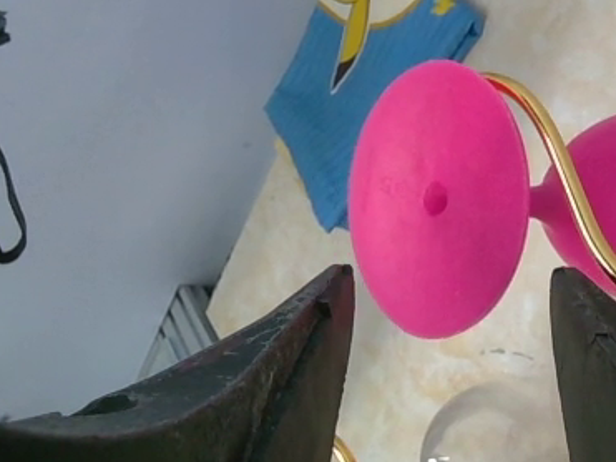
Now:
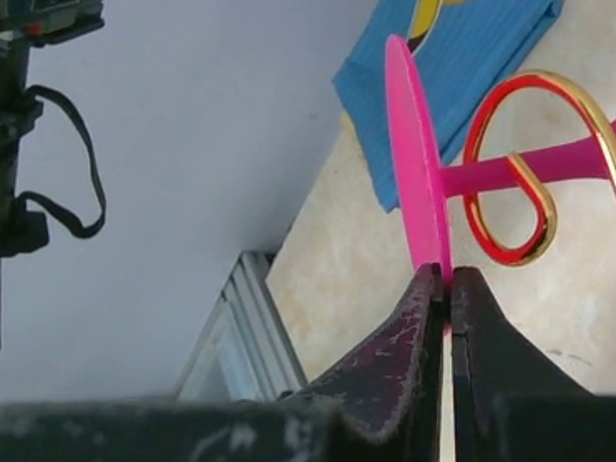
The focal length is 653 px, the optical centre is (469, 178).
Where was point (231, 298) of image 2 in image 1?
[170, 334]
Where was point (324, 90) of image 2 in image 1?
[256, 118]
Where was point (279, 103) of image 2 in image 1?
[211, 134]
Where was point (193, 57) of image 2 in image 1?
[121, 91]
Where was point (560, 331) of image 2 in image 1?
[503, 330]
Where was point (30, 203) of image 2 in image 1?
moved
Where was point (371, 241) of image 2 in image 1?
[312, 263]
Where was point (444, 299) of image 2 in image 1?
on the gripper
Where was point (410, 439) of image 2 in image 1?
on the gripper
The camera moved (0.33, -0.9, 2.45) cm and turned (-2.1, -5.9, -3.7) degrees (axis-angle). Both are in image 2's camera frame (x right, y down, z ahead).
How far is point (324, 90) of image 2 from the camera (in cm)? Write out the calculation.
Same point in image 1: (256, 118)
Lens distortion: small
Without the rotation = (256, 118) rotated by (2.1, 5.9, 3.7) degrees = (332, 85)
Parallax in x = 332 − 324 = 8 px, too small to triangulate
Depth by eye ≈ 75.3 cm
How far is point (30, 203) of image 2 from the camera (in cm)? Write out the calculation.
Same point in image 1: it moved, so can't triangulate
Depth by eye ≈ 31.5 cm
